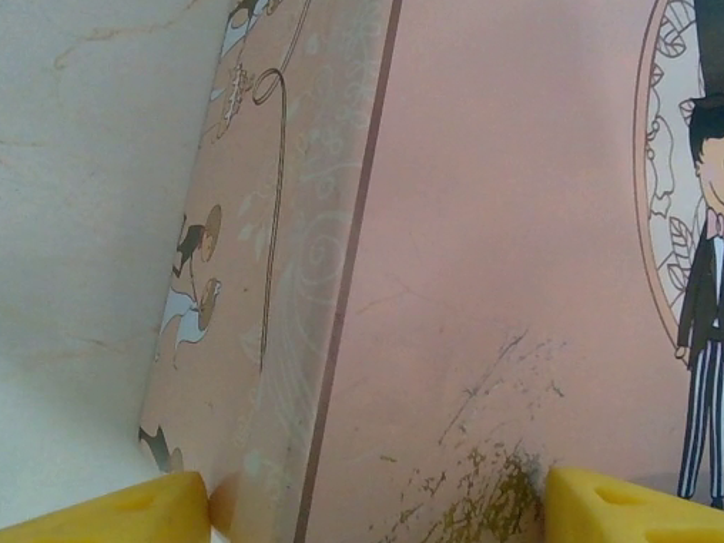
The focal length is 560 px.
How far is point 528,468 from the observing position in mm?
97

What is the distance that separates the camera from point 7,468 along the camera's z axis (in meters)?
0.12

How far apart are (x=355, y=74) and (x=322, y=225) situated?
2.3 centimetres

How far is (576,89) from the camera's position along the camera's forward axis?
0.347ft

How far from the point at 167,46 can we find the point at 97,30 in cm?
1.6

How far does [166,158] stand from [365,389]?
93mm

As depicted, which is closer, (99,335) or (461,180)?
(461,180)

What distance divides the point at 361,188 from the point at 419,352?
2.6 cm

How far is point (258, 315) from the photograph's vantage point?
0.308 feet

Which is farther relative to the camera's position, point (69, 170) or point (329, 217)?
point (69, 170)

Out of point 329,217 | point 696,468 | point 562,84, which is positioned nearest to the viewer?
point 329,217

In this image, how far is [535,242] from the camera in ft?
0.33

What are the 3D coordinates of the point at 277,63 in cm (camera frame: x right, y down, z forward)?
(-1.7, -4.1, 11.3)

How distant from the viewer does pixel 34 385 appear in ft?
0.41

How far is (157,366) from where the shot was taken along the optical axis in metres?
0.14

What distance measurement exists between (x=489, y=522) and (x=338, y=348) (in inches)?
1.65

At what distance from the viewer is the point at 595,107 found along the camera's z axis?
0.357 ft

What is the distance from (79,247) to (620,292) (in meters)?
0.12

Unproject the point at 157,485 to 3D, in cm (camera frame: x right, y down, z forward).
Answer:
(-3.1, 3.2, 8.3)

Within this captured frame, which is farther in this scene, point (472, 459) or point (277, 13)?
point (277, 13)

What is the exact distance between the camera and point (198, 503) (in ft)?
0.29

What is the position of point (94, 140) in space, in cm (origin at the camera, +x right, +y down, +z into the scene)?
(-6.4, -3.1, 13.4)

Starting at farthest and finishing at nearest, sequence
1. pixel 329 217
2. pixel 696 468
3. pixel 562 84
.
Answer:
1. pixel 696 468
2. pixel 562 84
3. pixel 329 217
